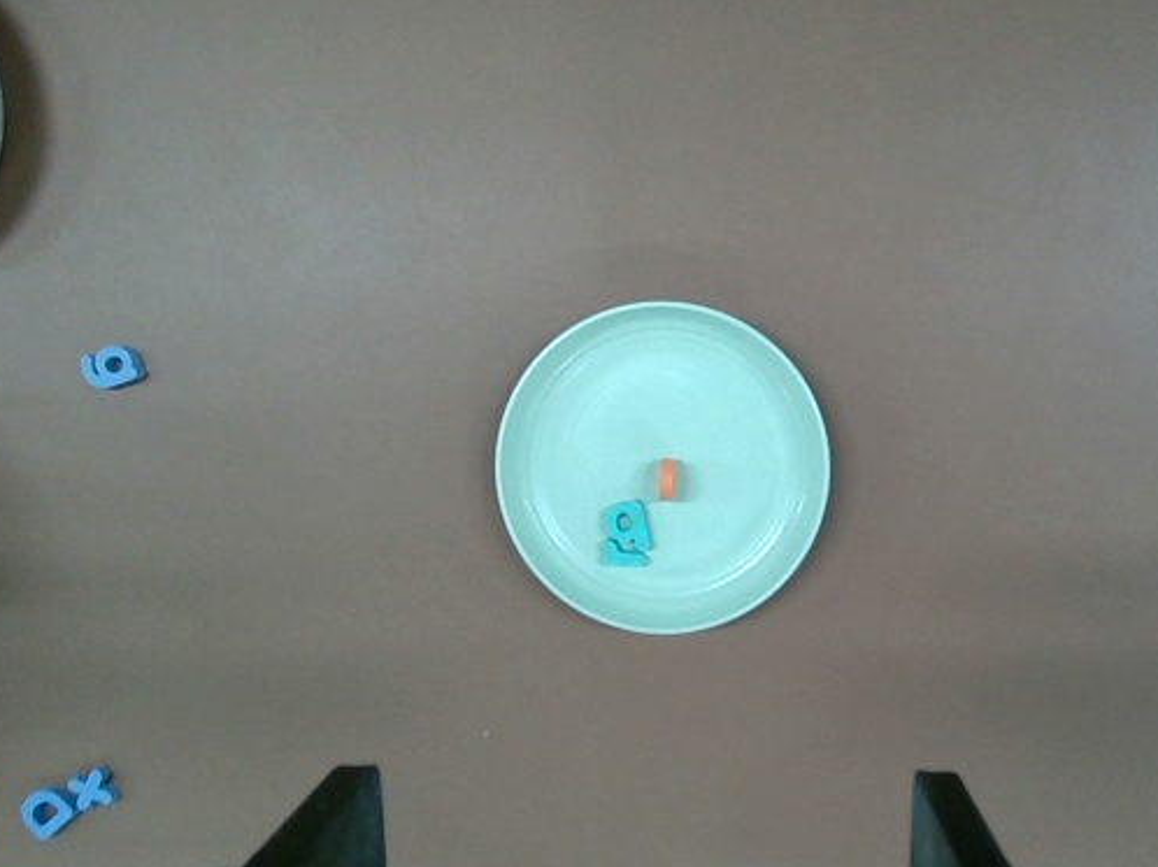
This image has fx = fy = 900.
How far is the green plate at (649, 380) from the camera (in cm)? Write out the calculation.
Actual size ~ 19.8 cm
Edges: (496, 468), (828, 468)
Size in pixels = 828 - 496 = 332 px
Depth = focal length * actual size / size in pixels = 900 * 19.8 / 332 = 53.7 cm
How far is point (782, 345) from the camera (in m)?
0.548
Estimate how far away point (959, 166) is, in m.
0.533
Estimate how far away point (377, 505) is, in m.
0.567
